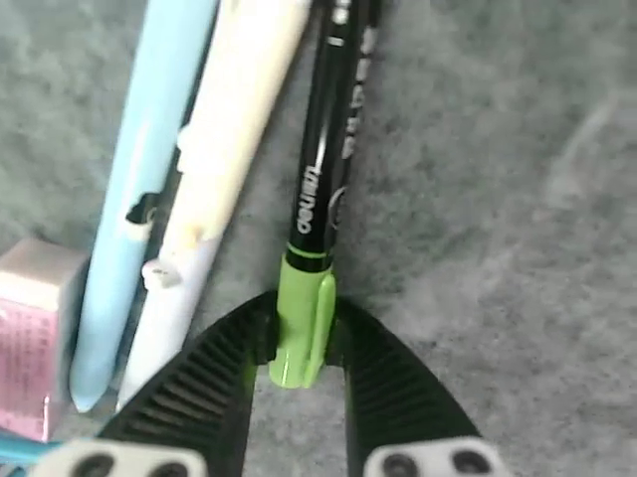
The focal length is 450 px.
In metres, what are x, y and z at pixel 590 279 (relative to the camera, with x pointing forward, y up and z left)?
(0.109, -0.010, -0.064)

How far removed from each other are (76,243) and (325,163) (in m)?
0.07

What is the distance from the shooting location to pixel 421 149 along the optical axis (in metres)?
0.10

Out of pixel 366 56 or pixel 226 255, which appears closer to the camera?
pixel 366 56

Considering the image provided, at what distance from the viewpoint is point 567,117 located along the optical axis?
90 millimetres

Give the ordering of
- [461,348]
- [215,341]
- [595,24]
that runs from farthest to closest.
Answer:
1. [461,348]
2. [215,341]
3. [595,24]

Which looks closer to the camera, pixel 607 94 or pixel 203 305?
pixel 607 94

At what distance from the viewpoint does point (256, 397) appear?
0.443 ft

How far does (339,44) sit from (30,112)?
2.63 inches

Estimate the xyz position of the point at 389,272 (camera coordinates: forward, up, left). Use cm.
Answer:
(11.1, -0.8, -1.5)

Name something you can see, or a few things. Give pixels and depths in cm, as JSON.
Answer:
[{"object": "black pen", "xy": [323, 159], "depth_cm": 8.7}, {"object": "cream pen", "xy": [234, 129], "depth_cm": 8.9}, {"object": "small pink block", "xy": [30, 328], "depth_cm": 10.6}, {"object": "light blue pen", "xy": [149, 149], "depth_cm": 9.4}]

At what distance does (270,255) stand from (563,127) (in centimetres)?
7.0

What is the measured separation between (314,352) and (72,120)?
0.07m

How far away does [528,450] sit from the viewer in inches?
5.63

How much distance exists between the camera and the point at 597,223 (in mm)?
102

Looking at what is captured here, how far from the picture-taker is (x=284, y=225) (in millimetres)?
106

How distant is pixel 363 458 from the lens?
0.255ft

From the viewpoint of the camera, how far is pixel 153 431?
0.265 ft
